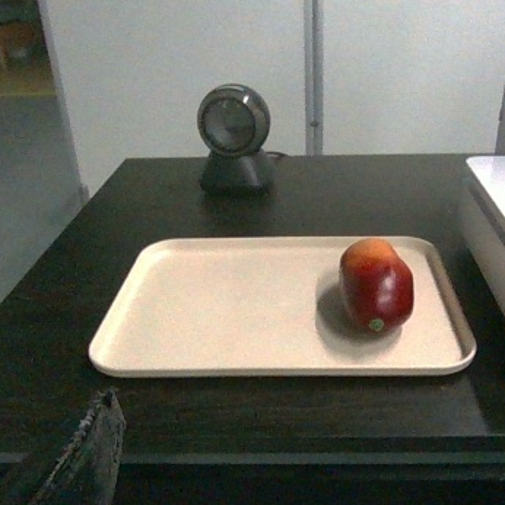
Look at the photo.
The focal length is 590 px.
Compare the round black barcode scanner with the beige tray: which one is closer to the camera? That would be the beige tray.
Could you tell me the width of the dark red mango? Around 5.8 cm across.
